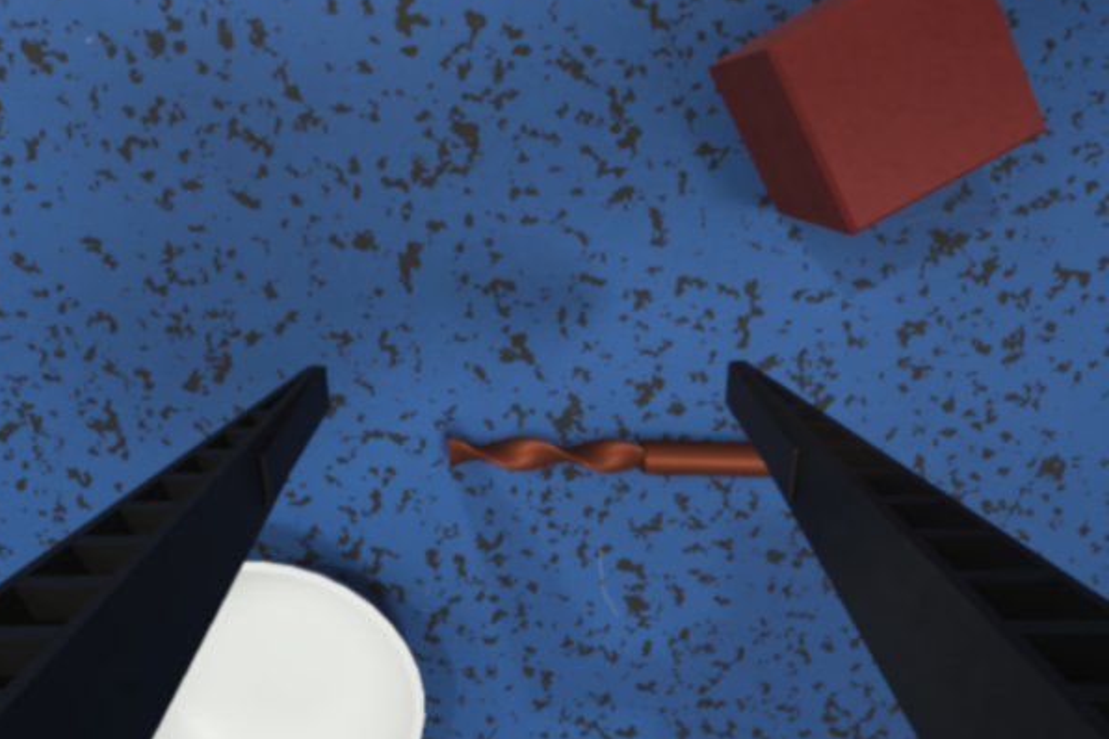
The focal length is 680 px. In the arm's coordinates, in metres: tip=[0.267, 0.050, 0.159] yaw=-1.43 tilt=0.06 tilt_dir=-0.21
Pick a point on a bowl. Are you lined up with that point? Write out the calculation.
Bowl: pixel (298, 667)
Spot straight below the gripper: (521, 311)
Error right in the image ≈ -0.080 m
Error up in the image ≈ -0.127 m
Image right, in the arm's axes = (cos(yaw), sin(yaw)) = (cos(-1.43), sin(-1.43)) = (0.140, -0.990)
Image up, in the arm's axes = (-sin(yaw), cos(yaw)) = (0.990, 0.140)
Move = error right · image right + error up · image up = -0.080 · (0.140, -0.990) + (-0.127) · (0.990, 0.140) = (-0.137, 0.061) m
New position = tip + move = (0.267, 0.050) + (-0.137, 0.061) = (0.130, 0.111) m
Distance to move = √((-0.137)² + 0.061²) = 0.150 m
Lined up (within 0.02 m)? 0.150 ≥ 0.02, so no
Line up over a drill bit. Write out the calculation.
Drill bit: pixel (617, 455)
Spot straight below the gripper: (521, 311)
Error right in the image ≈ 0.030 m
Error up in the image ≈ -0.047 m
Image right, in the arm's axes = (cos(yaw), sin(yaw)) = (cos(-1.43), sin(-1.43)) = (0.140, -0.990)
Image up, in the arm's axes = (-sin(yaw), cos(yaw)) = (0.990, 0.140)
Move = error right · image right + error up · image up = 0.030 · (0.140, -0.990) + (-0.047) · (0.990, 0.140) = (-0.042, -0.036) m
New position = tip + move = (0.267, 0.050) + (-0.042, -0.036) = (0.225, 0.014) m
Distance to move = √((-0.042)² + (-0.036)²) = 0.055 m
Lined up before the move (within 0.02 m)? 0.055 ≥ 0.02, so no
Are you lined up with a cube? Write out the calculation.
Cube: pixel (883, 90)
Spot straight below the gripper: (521, 311)
Error right in the image ≈ 0.081 m
Error up in the image ≈ 0.062 m
Image right, in the arm's axes = (cos(yaw), sin(yaw)) = (cos(-1.43), sin(-1.43)) = (0.140, -0.990)
Image up, in the arm's axes = (-sin(yaw), cos(yaw)) = (0.990, 0.140)
Move = error right · image right + error up · image up = 0.081 · (0.140, -0.990) + 0.062 · (0.990, 0.140) = (0.073, -0.072) m
New position = tip + move = (0.267, 0.050) + (0.073, -0.072) = (0.340, -0.022) m
Distance to move = √(0.073² + (-0.072)²) = 0.103 m
Lined up (within 0.02 m)? 0.103 ≥ 0.02, so no
